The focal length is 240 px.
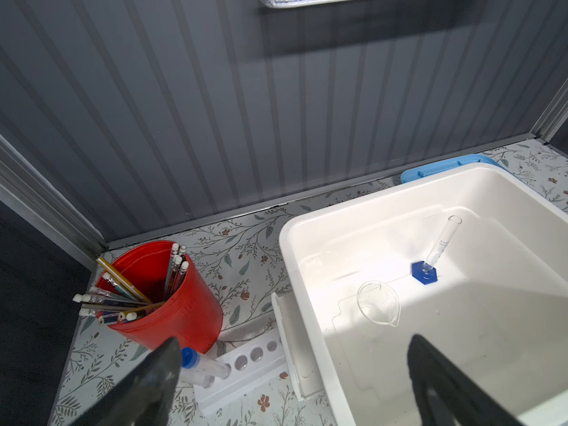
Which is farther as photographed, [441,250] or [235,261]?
[235,261]

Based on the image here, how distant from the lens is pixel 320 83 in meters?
0.44

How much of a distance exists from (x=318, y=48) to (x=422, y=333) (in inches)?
17.98

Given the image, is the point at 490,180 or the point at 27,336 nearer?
the point at 490,180

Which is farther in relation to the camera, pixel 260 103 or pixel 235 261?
pixel 235 261

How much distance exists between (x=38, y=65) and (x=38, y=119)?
0.256ft

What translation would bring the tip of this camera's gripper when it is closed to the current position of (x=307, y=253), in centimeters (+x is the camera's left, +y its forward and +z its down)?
(-2.9, 23.2, 0.1)

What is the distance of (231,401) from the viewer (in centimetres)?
32.7

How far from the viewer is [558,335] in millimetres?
282

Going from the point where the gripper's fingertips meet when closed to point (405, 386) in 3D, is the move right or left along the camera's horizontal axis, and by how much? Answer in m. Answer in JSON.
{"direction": "right", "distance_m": 0.162}

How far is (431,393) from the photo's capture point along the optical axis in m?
0.08

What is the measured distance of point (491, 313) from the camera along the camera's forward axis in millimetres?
361

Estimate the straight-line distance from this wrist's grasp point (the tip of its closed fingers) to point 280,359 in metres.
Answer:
0.26

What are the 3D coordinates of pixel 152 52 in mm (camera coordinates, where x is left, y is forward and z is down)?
(188, 350, -216)

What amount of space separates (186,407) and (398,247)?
1.257ft

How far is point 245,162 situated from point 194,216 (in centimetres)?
18.4

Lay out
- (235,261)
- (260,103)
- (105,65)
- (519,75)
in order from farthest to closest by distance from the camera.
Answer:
1. (519,75)
2. (235,261)
3. (260,103)
4. (105,65)

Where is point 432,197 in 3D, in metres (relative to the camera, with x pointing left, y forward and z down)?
(-0.215, 0.336, -0.021)

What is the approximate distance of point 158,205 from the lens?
531 mm

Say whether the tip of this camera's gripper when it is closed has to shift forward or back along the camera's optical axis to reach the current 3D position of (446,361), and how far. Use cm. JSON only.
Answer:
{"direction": "back", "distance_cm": 1.8}

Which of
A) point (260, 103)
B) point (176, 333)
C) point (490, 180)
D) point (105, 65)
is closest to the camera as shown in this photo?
point (176, 333)

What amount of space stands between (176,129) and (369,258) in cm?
39.3

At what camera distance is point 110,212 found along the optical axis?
51.3 centimetres

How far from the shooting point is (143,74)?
365 mm

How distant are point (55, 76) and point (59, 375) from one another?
43.7 cm

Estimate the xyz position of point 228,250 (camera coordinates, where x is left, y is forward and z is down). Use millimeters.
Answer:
(112, 489, 72)

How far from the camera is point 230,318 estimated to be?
15.83 inches
